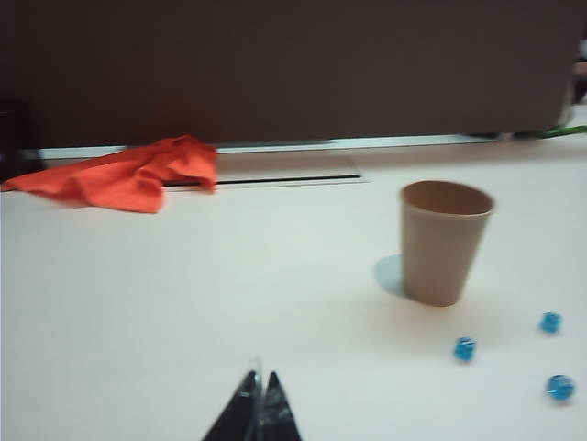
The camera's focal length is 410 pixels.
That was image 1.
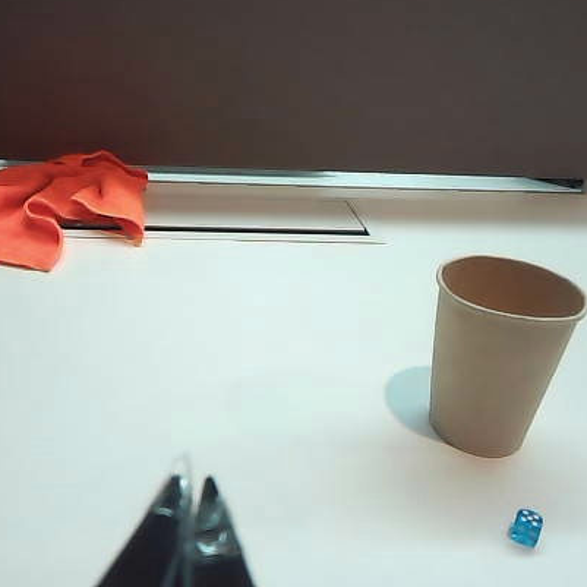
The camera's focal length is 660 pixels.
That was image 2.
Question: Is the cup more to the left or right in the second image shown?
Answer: right

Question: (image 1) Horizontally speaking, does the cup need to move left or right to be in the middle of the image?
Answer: left

